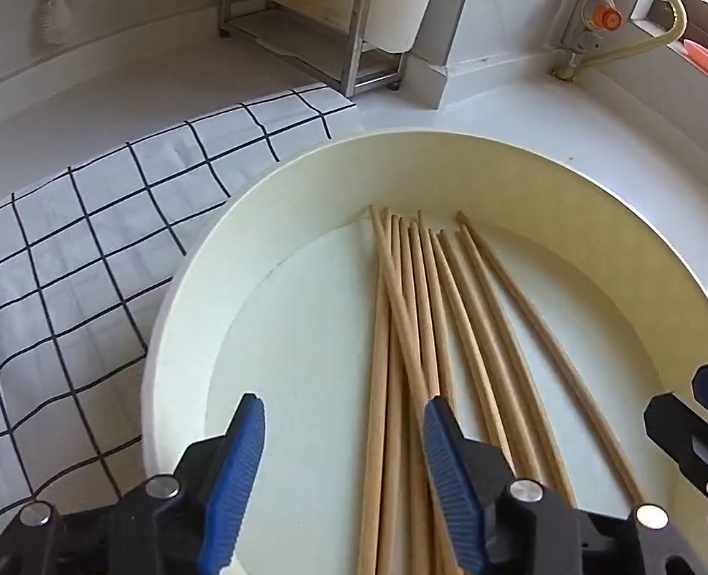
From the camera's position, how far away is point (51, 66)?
32.7 centimetres

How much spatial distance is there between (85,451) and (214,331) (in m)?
0.092

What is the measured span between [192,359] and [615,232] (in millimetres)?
252

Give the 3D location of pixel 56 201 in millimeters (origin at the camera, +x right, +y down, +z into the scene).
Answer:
(-203, -60, 246)

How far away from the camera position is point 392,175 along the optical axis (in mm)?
244

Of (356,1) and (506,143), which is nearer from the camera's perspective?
(506,143)

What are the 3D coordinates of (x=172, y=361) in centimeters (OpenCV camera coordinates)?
(-6.1, 2.5, 13.7)

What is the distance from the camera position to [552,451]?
188 millimetres

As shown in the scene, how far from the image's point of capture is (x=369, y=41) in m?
0.330

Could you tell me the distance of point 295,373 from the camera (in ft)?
0.650

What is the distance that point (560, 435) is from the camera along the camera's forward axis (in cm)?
19.8

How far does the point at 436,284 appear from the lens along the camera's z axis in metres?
0.235

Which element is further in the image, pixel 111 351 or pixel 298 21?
pixel 298 21

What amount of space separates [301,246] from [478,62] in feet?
1.080

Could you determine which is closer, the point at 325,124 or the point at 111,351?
the point at 111,351

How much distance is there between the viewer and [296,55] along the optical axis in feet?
1.283

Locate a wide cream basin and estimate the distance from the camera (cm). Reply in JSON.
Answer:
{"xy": [272, 188], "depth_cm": 19.2}

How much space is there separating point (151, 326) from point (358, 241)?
0.415ft

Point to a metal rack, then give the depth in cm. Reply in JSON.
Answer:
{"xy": [302, 1], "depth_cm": 35.1}
